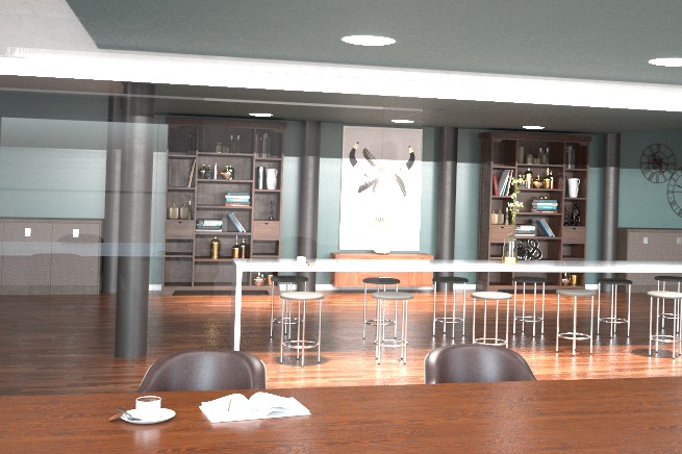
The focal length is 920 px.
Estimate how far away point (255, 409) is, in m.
2.668
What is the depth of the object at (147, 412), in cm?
256.0
